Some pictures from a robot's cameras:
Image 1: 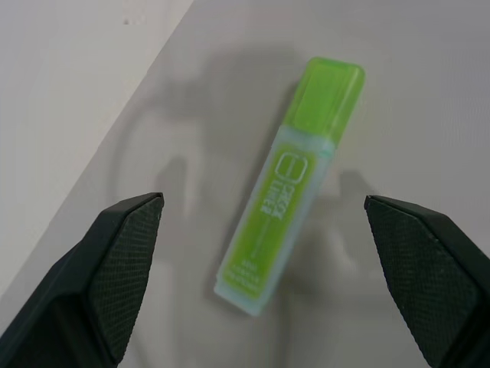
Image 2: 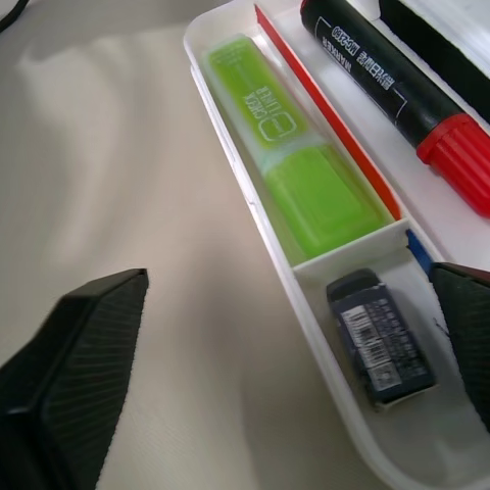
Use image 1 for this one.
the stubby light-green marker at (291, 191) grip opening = 2.4 centimetres
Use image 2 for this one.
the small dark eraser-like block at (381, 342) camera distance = 10.5 centimetres
